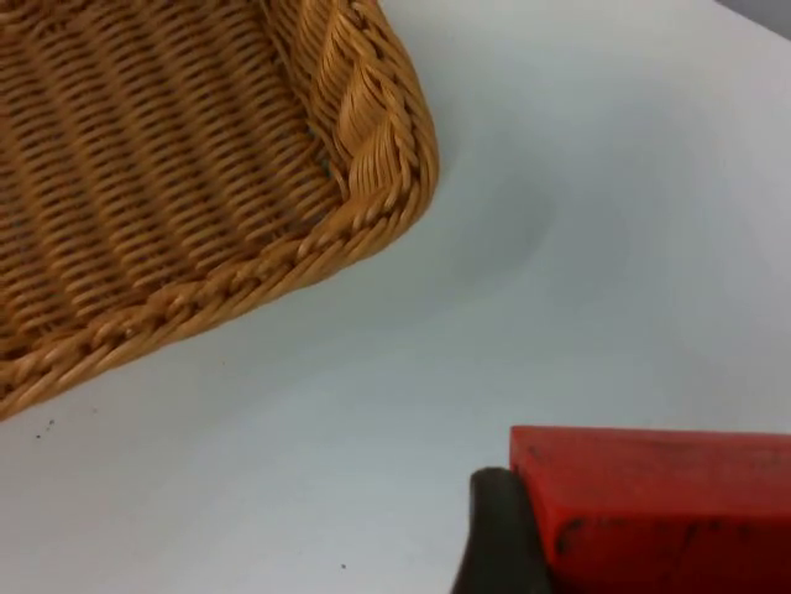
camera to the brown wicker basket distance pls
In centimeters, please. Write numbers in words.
Thirty-one centimetres.
